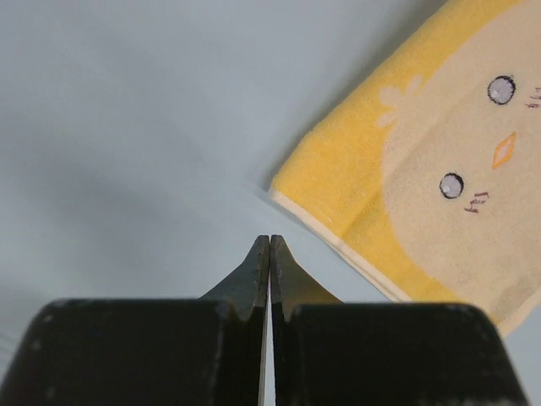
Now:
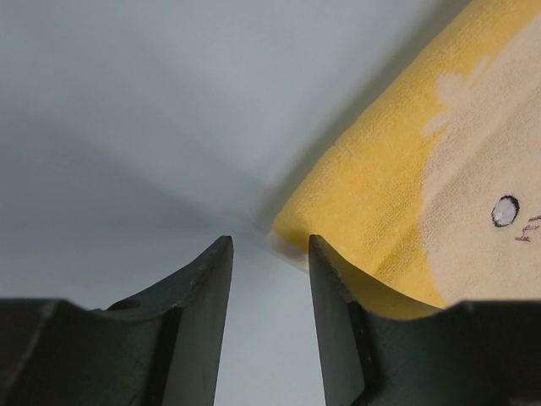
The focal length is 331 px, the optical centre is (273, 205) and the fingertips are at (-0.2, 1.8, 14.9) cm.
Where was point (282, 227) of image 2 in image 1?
[277, 184]
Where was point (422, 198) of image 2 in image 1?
[382, 171]
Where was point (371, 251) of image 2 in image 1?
[345, 209]
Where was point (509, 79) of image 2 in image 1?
[444, 90]
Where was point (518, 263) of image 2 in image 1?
[470, 231]
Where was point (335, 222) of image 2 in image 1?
[314, 182]
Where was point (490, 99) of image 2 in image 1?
[429, 102]
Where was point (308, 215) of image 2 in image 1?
[294, 175]
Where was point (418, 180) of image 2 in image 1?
[378, 158]
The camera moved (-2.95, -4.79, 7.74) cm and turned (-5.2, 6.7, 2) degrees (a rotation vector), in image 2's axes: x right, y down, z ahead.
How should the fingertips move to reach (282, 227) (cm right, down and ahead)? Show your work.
Same point in image 1: (277, 184)
Lens distortion: small
Without the rotation = (277, 184) rotated by (5.2, -6.7, -2) degrees = (237, 154)
Parallax in y = 154 - 227 = -73 px
Pixels from centre = 154 - 205 = -51 px
Depth = (focal length · move down - pixels from centre · move ahead) / parallax = (331 · (-4.79) - (-51) · 7.74) / (-73) = (-1585.49 - (-394.74)) / (-73) = -1190.75 / (-73) = 16.3 cm
Right of the camera = (x - centre x) · depth / focal length = (282 - 273) · 16.3 / 331 = 0.4 cm
Down from the camera = (y - centre y) · depth / focal length = (227 - 205) · 16.3 / 331 = 1.1 cm
Offset = (right, down, depth) - fingertips = (0.4, 1.1, 16.3) - (-0.2, 1.8, 14.9) = (0.6, -0.7, 1.4) cm
Would the fingertips close on that exact spot? maybe
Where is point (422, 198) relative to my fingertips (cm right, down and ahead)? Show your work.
Same point in image 1: (382, 171)
Lens distortion: small
Without the rotation = (382, 171) rotated by (5.2, -6.7, -2) degrees = (340, 139)
Parallax in x = 340 - 422 = -82 px
Pixels from centre = 340 - 273 = 67 px
Depth = (focal length · move right - pixels from centre · move ahead) / parallax = (331 · (-2.95) - 67 · 7.74) / (-82) = (-976.45 - 518.58) / (-82) = -1495.03 / (-82) = 18.2 cm
Right of the camera = (x - centre x) · depth / focal length = (422 - 273) · 18.2 / 331 = 8.2 cm
Down from the camera = (y - centre y) · depth / focal length = (198 - 205) · 18.2 / 331 = -0.4 cm
Offset = (right, down, depth) - fingertips = (8.2, -0.4, 18.2) - (-0.2, 1.8, 14.9) = (8.4, -2.2, 3.3) cm
Would the fingertips close on that exact spot? no
